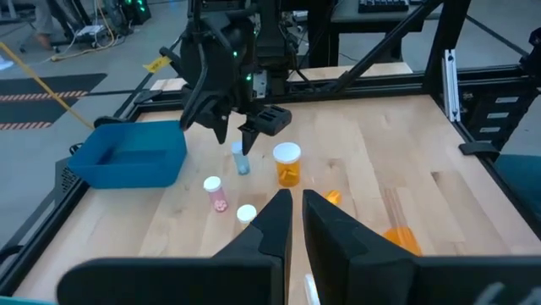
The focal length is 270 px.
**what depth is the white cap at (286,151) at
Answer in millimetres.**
445 millimetres

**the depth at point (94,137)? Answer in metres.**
0.533 metres

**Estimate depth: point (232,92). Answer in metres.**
0.354 metres

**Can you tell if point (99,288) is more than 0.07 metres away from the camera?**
no

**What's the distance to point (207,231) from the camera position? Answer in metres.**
0.422 metres

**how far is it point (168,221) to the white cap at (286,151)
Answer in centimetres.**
22.4 centimetres

